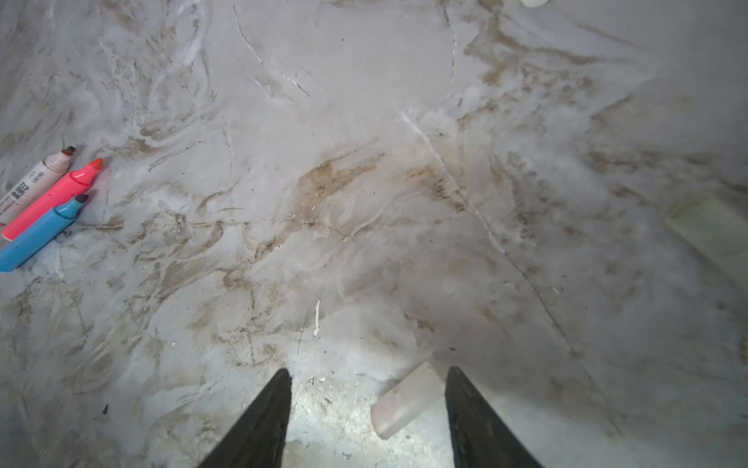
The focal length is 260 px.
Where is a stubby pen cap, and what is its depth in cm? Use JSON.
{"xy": [404, 401], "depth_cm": 12.9}
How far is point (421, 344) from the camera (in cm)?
13.2
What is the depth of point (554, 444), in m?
0.112
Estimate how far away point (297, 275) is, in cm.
15.6
